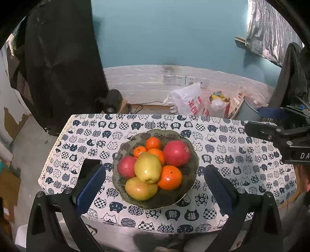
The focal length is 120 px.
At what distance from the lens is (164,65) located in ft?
2.588

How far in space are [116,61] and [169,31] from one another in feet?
1.540

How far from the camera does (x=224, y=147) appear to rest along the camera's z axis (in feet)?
1.270

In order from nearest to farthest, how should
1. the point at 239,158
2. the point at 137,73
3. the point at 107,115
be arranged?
1. the point at 239,158
2. the point at 107,115
3. the point at 137,73

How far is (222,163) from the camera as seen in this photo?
0.349 m

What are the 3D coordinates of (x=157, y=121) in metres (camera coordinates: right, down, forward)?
(0.012, -0.035, 0.462)

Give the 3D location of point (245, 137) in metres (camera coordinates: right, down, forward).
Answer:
(0.397, 0.028, 0.407)

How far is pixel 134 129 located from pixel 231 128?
15.80 inches

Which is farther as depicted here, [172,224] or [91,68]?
[91,68]

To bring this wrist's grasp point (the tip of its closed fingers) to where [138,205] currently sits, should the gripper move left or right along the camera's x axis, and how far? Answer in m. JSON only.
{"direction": "left", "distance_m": 0.039}

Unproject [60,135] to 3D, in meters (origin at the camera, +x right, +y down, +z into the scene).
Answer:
(-0.448, 0.018, 0.439)

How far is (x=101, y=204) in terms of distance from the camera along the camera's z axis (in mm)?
269

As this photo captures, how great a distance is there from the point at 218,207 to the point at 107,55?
109.6 centimetres

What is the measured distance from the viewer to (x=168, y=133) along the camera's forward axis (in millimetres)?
383

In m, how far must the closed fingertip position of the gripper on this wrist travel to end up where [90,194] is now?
0.077

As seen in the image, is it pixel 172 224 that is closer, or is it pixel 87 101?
pixel 172 224

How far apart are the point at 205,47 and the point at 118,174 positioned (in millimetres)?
893

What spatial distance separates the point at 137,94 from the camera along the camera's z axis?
1016 mm

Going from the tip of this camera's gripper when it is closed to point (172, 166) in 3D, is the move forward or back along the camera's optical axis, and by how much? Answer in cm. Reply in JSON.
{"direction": "forward", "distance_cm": 16.8}

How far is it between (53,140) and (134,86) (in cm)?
118.3

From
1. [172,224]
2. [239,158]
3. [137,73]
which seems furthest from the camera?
[137,73]

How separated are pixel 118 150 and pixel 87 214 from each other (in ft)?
0.829

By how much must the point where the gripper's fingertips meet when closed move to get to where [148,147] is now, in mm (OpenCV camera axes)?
(-19, 15, 233)

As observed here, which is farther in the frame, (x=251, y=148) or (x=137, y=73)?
(x=137, y=73)

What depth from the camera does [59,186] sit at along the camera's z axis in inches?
11.46

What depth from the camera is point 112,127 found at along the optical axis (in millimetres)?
477

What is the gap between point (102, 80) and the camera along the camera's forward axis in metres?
0.863
